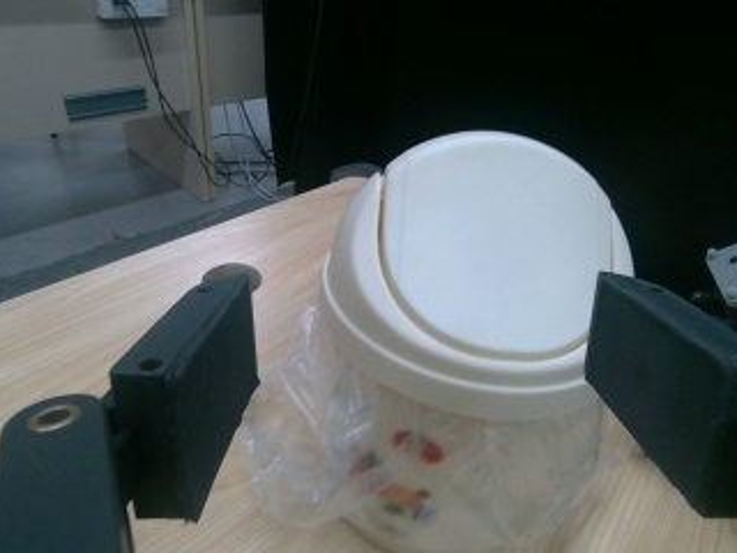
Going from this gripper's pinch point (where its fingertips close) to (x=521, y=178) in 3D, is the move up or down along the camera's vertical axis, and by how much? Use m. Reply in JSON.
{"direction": "up", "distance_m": 0.045}

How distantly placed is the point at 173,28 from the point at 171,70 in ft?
0.37

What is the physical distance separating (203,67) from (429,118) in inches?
29.22

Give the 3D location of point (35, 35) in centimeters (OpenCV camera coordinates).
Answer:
(-79.6, -57.6, 119.0)

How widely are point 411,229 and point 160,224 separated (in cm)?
158.8

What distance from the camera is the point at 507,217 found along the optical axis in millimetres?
188

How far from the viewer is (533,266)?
0.612 feet

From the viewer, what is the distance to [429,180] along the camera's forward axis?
190 millimetres

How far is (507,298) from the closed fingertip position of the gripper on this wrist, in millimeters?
79

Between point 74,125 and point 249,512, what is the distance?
1404 mm

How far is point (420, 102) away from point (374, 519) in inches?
44.06

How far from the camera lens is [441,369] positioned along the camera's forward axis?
0.574 ft

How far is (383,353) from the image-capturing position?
18.3 cm

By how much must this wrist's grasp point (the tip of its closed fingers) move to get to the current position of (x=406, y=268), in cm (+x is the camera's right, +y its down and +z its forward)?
(0.4, -1.1, 7.0)

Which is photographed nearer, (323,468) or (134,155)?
(323,468)

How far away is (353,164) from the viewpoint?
1510 millimetres

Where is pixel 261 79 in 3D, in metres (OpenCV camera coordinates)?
(-0.359, -0.662, 1.678)

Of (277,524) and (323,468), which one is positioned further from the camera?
(277,524)

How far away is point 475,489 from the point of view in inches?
7.99

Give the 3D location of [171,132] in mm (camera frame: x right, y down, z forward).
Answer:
(-677, -496, 1720)

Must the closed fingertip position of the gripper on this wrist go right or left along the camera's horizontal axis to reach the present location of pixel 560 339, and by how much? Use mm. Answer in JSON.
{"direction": "right", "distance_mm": 59}

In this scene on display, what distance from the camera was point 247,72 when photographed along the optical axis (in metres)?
1.62

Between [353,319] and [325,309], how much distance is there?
2.1 centimetres

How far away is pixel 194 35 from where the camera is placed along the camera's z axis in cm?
143.3

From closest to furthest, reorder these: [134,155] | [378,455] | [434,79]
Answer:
[378,455], [434,79], [134,155]

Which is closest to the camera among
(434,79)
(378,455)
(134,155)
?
(378,455)

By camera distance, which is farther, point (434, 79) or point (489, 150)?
point (434, 79)
